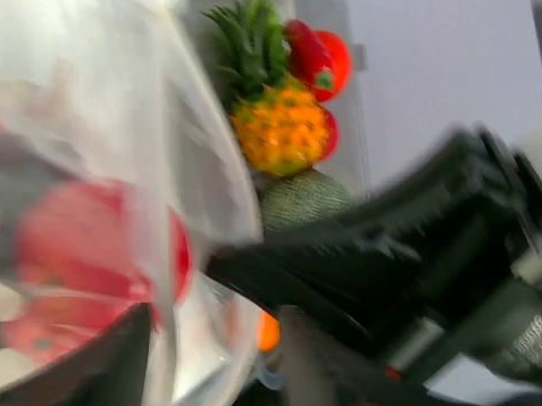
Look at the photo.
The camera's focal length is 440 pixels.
(1) By how much, and which way, is the pineapple at column 278, row 118 off to the side of the gripper? [millimetres] Use signs: + is left.
Solution: -58
(2) How far ahead, along the approach direction, is the pineapple at column 278, row 118 from the gripper fingers? [millimetres]
Solution: 329
